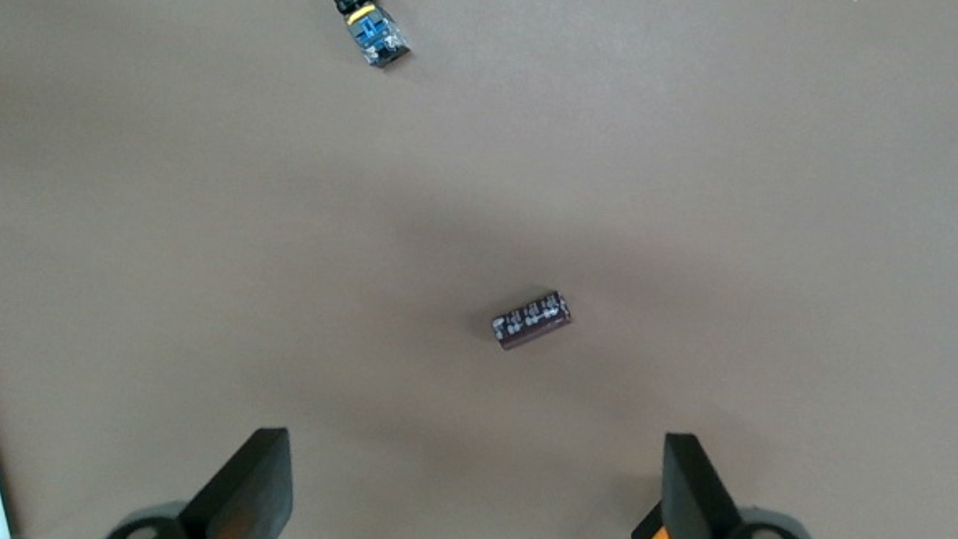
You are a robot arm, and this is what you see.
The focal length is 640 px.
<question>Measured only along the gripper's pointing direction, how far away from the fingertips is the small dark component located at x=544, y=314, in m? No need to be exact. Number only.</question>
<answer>0.36</answer>
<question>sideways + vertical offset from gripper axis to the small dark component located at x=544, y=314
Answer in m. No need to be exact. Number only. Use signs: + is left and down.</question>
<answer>[-0.03, 0.06]</answer>
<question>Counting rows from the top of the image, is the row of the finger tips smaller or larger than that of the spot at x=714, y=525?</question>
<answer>smaller</answer>
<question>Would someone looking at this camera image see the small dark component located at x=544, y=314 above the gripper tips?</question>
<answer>yes</answer>
